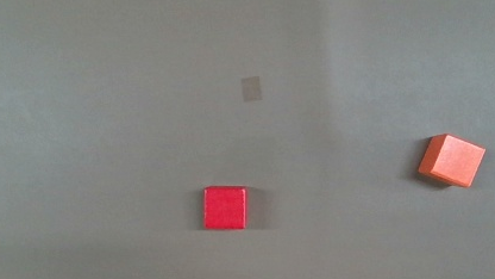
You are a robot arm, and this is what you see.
Prompt: Turned a quarter turn counterclockwise, would the orange cube @ (452, 160) sit above the red block @ (225, 203) in the picture?
Response: yes

Prompt: Turn the picture a quarter turn counterclockwise: would the orange cube @ (452, 160) be below or above the red block @ (225, 203)?
Response: above

